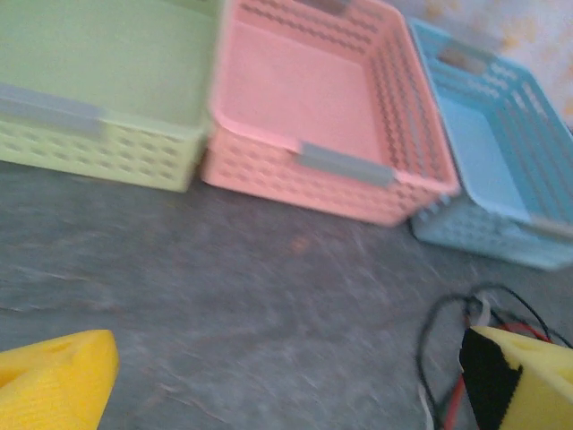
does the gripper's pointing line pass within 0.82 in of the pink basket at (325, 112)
no
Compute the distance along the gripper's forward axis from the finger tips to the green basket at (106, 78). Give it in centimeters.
27.7 cm
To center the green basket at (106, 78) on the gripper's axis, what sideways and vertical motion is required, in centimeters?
16.9 cm left; 4.5 cm up
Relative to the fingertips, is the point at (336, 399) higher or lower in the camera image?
lower
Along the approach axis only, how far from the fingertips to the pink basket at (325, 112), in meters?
0.354 m
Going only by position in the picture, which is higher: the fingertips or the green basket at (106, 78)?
the green basket at (106, 78)
